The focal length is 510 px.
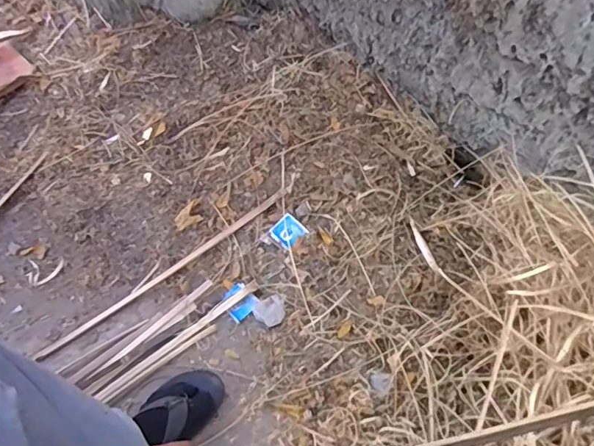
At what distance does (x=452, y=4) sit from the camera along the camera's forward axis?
0.954 metres

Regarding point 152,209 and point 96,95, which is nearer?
point 152,209

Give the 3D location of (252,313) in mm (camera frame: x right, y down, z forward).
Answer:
(-84, 170, 965)

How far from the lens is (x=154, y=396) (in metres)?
0.839

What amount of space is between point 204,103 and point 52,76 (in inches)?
17.23

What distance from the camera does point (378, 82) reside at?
1.175 meters

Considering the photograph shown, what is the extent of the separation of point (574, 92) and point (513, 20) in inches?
6.28

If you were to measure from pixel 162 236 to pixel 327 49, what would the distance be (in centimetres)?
57.4

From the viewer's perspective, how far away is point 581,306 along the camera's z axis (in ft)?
2.500

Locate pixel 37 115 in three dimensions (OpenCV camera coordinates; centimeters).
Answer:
(-64.0, -26.4, 126.0)

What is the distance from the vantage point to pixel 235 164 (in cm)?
111.3

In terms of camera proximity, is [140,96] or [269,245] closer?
[269,245]

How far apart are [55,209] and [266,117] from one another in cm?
50.5

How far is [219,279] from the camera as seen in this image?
1.009 metres

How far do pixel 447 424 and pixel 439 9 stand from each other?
0.738 m

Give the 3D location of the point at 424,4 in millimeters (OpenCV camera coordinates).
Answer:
(243, -416, 993)

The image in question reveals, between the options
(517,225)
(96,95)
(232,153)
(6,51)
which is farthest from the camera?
(6,51)

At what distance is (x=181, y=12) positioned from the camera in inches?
51.11

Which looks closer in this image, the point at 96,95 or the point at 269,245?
the point at 269,245

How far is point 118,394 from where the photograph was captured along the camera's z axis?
87.4 cm

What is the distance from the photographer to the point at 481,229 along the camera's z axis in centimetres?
89.6

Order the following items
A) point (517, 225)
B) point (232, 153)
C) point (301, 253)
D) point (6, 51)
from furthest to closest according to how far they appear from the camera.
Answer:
point (6, 51)
point (232, 153)
point (301, 253)
point (517, 225)

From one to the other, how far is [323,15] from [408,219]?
53.4 centimetres
